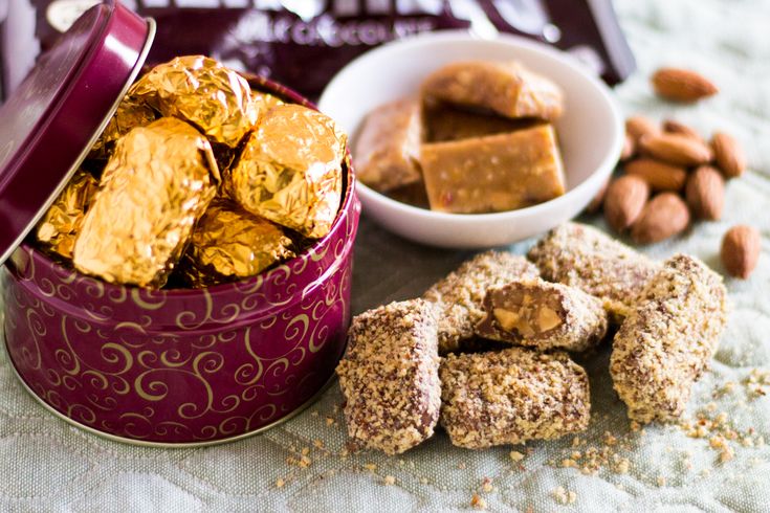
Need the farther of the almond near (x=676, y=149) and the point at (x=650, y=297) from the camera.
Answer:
It's the almond near (x=676, y=149).
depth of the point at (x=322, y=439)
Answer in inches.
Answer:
Its depth is about 14.6 inches.
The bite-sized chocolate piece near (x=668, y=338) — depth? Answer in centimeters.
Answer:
That's 36.7 centimeters.
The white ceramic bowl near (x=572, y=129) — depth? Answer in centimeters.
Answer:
Somewhere near 44.1 centimeters.
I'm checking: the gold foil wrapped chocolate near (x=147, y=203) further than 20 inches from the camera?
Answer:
no
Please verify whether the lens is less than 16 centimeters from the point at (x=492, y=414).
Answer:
no
